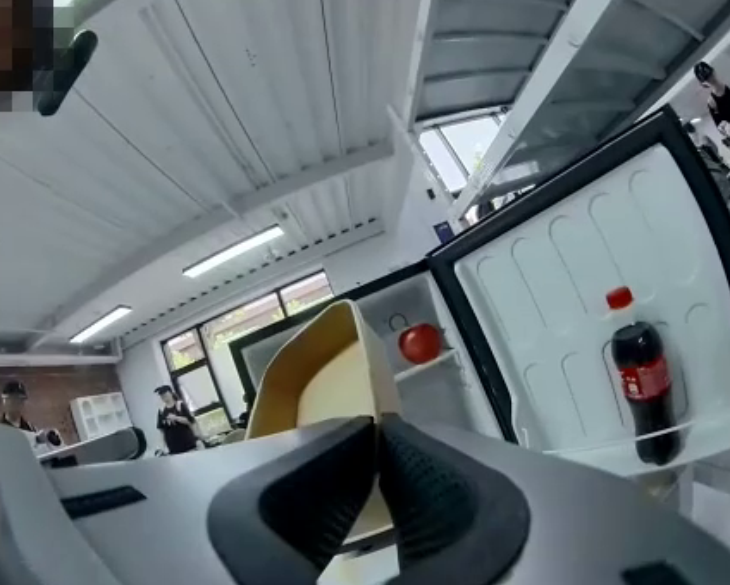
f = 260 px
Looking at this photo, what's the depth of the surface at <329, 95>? 1.66m
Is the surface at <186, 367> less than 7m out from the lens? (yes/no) Yes
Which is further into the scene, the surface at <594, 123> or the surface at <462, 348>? The surface at <594, 123>
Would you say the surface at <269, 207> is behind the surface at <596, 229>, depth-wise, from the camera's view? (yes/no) Yes
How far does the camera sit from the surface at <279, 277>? 3.99m
